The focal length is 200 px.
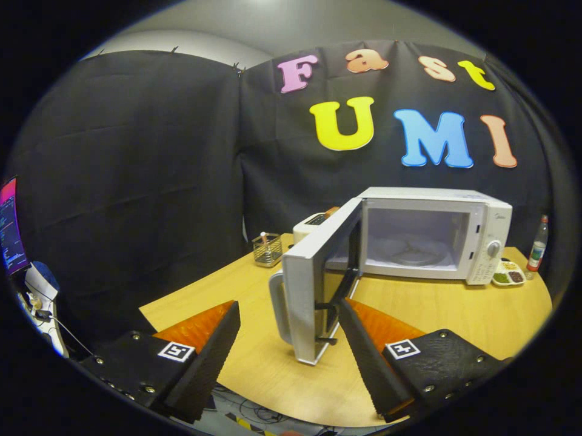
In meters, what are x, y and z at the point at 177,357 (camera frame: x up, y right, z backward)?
(-0.069, -0.050, -0.054)

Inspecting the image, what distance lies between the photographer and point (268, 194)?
1.05m

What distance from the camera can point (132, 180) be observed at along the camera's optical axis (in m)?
0.61

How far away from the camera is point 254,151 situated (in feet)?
3.38

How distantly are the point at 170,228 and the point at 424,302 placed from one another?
96.2 centimetres

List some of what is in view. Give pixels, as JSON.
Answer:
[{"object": "small wire basket", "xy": [267, 249]}, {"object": "bottle", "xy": [538, 245]}, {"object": "lit monitor", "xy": [10, 225]}, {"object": "little divided tray", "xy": [508, 274]}, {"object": "glass turntable", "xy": [412, 254]}, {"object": "toaster", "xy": [311, 225]}]

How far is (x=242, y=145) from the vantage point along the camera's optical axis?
3.456 feet

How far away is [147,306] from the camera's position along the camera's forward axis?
391 millimetres

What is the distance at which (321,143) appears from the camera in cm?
88.3

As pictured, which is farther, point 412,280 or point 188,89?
point 188,89

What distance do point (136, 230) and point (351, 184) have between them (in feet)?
3.17

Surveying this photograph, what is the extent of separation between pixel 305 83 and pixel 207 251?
115.8cm

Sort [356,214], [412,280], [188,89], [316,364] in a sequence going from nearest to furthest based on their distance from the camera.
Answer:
[316,364]
[356,214]
[412,280]
[188,89]

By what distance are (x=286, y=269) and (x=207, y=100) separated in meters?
1.11

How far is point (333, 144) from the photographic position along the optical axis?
858 millimetres

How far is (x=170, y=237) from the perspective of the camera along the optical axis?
0.78m

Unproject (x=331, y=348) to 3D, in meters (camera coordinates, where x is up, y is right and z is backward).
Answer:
(-0.265, 0.073, -0.275)

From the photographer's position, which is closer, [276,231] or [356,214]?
[356,214]
